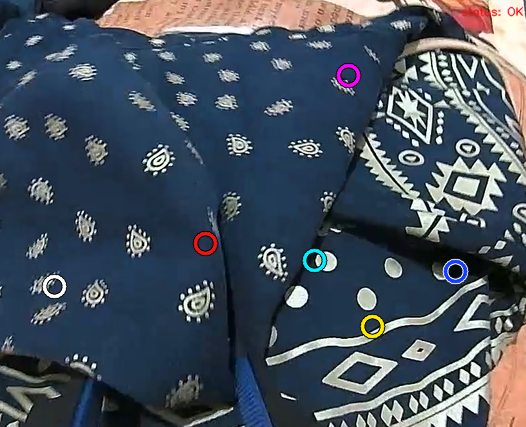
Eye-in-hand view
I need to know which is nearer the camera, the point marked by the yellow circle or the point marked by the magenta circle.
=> Should be the point marked by the yellow circle.
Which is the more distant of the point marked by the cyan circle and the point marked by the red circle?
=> Looks like the point marked by the cyan circle.
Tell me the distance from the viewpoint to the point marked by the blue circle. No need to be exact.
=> 154 millimetres, roughly.
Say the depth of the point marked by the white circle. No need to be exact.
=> I'd estimate 126 millimetres.
